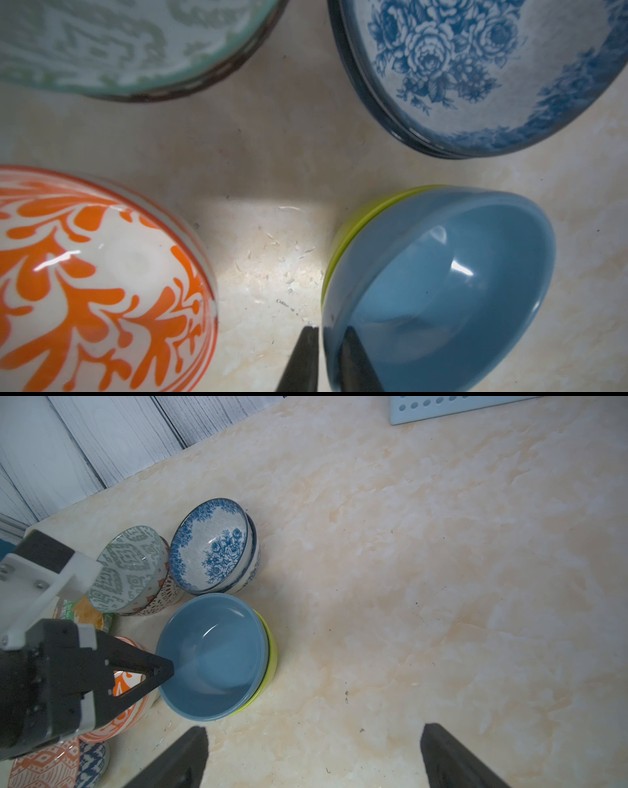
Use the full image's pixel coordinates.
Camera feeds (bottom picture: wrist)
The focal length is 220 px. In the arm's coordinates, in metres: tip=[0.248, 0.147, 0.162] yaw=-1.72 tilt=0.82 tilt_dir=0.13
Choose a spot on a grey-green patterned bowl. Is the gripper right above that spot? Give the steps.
Grey-green patterned bowl: at (129, 566)
Where the gripper would land: (353, 696)
Offset right in the image ~ -0.305 m
Offset up in the image ~ 0.158 m
Image right, in the arm's axes = (cos(yaw), sin(yaw)) = (cos(-1.72), sin(-1.72)) = (-0.149, -0.989)
Image up, in the arm's axes = (-sin(yaw), cos(yaw)) = (0.989, -0.149)
Move = offset right * image right + offset up * image up = -0.305 * (-0.149, -0.989) + 0.158 * (0.989, -0.149) = (0.202, 0.278) m
Target = tip + move = (0.248, 0.147) + (0.202, 0.278) = (0.450, 0.425) m
Distance to move = sqrt(0.202**2 + 0.278**2) = 0.344 m
Lined up (within 0.02 m)? 0.344 >= 0.02, so no
